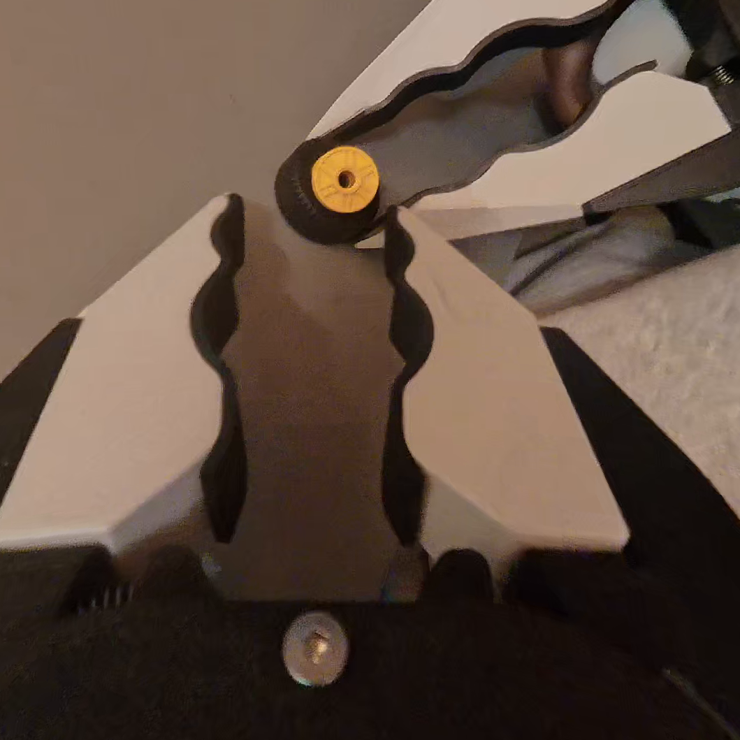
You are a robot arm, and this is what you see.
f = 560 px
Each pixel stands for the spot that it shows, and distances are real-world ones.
distance from pixel (x=133, y=140) to pixel (x=506, y=560): 0.13 m
larger camera distance pixel (x=378, y=565) or pixel (x=179, y=361): pixel (x=378, y=565)
distance from camera to pixel (x=506, y=560): 0.07 m
